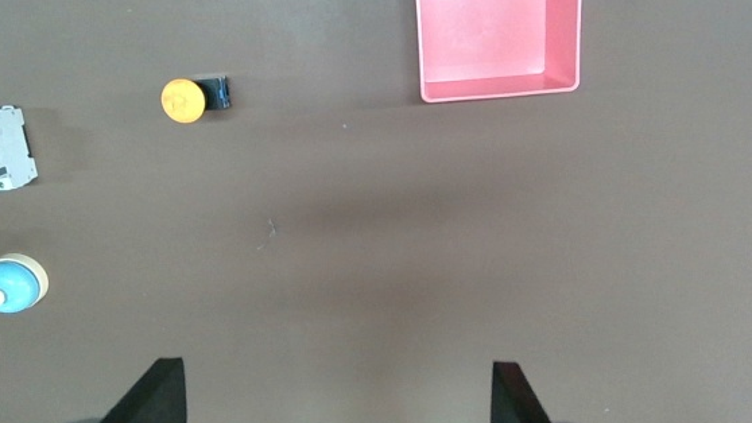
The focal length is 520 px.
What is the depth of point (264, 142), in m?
0.550
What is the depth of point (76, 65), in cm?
52.0
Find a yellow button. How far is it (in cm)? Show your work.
Position in the image: (183, 101)
Edges: (162, 100), (205, 100)
Size in pixels = 205 - 162 = 43 px
Actual size ≈ 3.7 cm
Distance from the camera = focal length · actual size / size in pixels = 520 · 3.7 / 43 = 44.7 cm
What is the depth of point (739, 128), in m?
0.562
